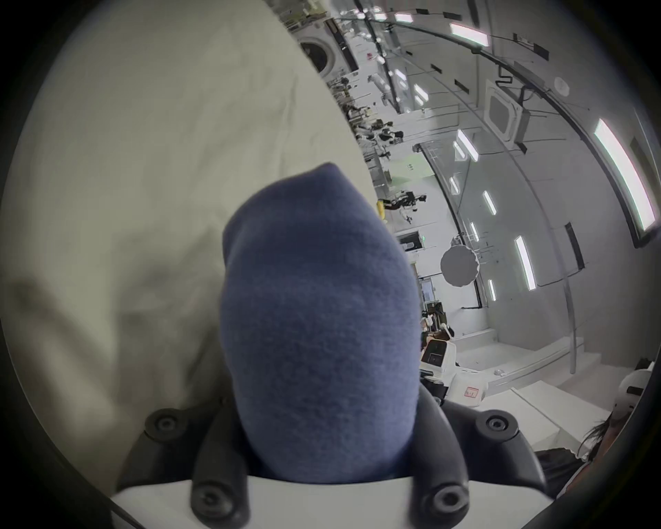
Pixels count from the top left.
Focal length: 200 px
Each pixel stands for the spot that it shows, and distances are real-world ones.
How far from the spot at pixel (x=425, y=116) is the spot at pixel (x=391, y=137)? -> Close to 3.09 m.
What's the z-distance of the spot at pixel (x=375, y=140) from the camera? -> 4.23 m.
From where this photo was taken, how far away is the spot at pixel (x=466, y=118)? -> 4.80 m or so.
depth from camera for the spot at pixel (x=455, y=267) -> Depth: 3.36 m.
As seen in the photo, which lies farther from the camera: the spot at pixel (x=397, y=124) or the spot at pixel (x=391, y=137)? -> Farther: the spot at pixel (x=397, y=124)
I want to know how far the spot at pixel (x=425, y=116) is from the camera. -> The spot at pixel (x=425, y=116) sits about 5.16 m away.
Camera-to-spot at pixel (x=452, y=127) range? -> Around 5.30 m.
